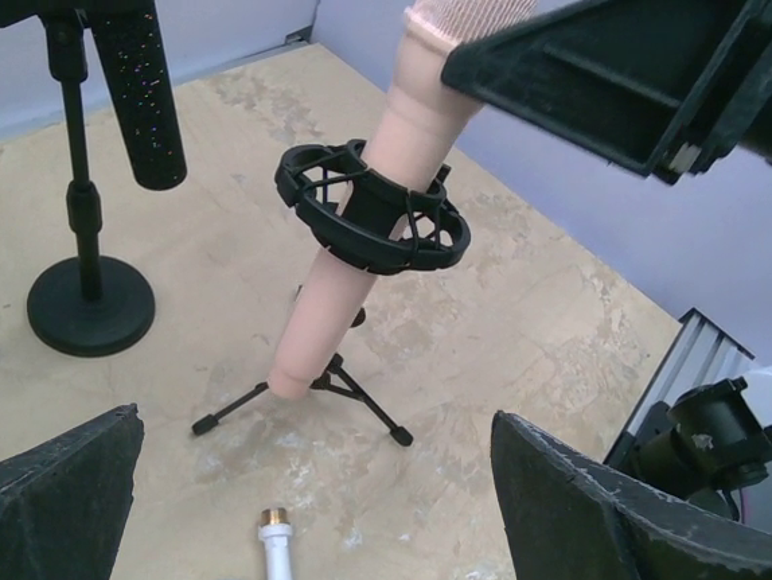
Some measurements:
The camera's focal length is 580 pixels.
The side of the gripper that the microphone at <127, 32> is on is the left.
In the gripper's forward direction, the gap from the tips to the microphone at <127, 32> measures 261 mm.
